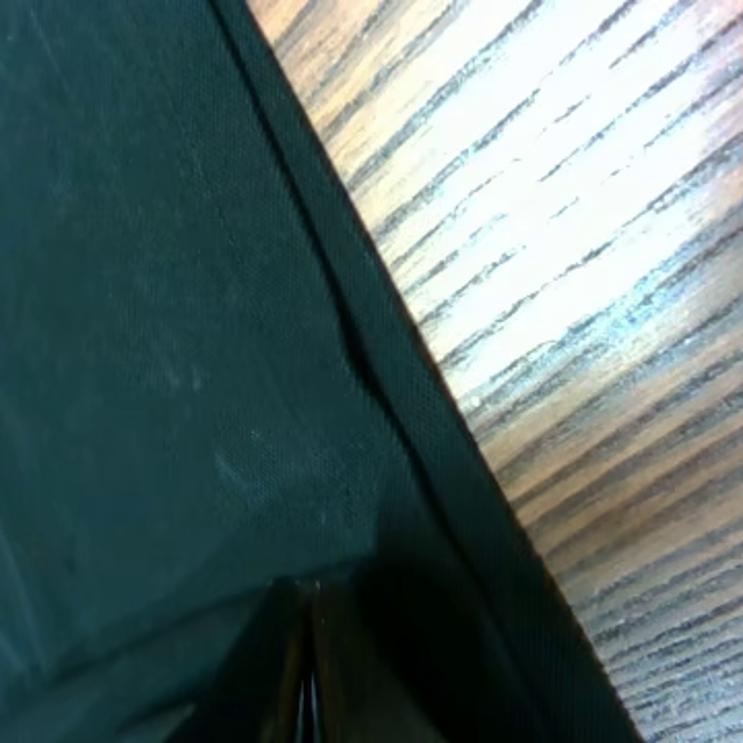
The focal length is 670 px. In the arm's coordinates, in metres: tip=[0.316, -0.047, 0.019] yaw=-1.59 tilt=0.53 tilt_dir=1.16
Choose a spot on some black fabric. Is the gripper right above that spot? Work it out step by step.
Black fabric: at (52, 405)
Spot straight below the gripper: (381, 534)
Gap right in the image ≈ -0.086 m
Gap up in the image ≈ 0.010 m
Image right, in the arm's axes = (cos(yaw), sin(yaw)) = (cos(-1.59), sin(-1.59)) = (-0.019, -1.000)
Image up, in the arm's axes = (-sin(yaw), cos(yaw)) = (1.000, -0.019)
Move = gap right × image right + gap up × image up = -0.086 × (-0.019, -1.000) + 0.010 × (1.000, -0.019) = (0.012, 0.086) m
Target = tip + move = (0.316, -0.047) + (0.012, 0.086) = (0.328, 0.039) m
Length of the move = √(0.012² + 0.086²) = 0.087 m
Lined up (within 0.02 m)? 0.087 ≥ 0.02, so no
